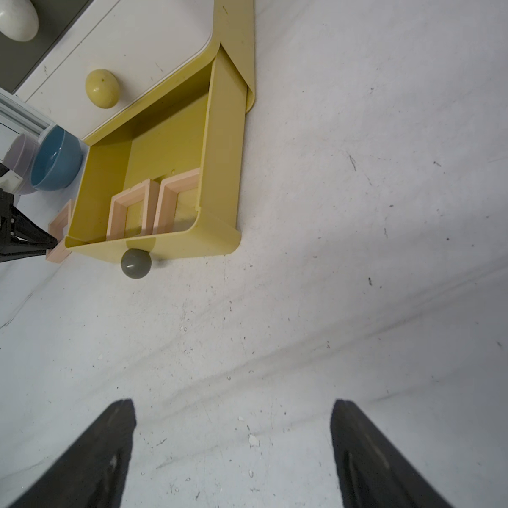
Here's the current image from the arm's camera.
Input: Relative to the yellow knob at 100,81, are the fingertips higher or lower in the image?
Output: Lower
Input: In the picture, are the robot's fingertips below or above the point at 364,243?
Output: Below
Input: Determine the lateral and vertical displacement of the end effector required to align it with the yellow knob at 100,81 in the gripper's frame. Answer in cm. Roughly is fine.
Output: Left by 12 centimetres, up by 10 centimetres
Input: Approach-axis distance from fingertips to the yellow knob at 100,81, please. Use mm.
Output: Around 216 millimetres
